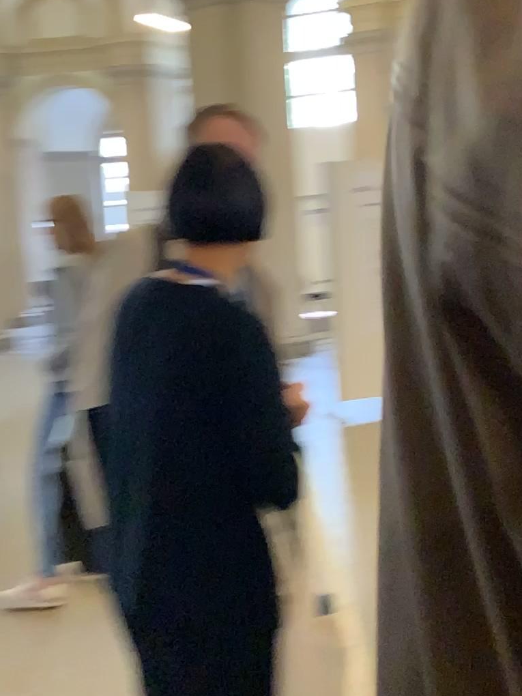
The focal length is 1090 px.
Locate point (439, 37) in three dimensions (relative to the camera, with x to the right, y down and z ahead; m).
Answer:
(0.03, -0.05, 0.19)

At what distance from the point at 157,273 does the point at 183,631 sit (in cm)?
62

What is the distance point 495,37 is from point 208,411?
5.26 ft

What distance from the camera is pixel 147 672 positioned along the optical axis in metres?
1.94

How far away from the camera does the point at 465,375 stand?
0.19 m

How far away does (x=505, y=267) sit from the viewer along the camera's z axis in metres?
0.19

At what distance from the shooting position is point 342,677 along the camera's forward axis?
1.85m

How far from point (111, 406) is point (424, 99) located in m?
1.77

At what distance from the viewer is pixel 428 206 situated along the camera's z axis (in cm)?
18

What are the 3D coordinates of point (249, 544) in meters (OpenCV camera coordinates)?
(-0.02, 0.33, 1.85)

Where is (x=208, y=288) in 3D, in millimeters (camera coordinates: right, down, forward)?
(-87, -100, 1846)

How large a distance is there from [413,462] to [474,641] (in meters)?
0.04

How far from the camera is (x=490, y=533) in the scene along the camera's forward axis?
20 cm

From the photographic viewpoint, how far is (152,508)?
184cm

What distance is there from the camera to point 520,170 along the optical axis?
20 centimetres

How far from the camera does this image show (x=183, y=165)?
191cm
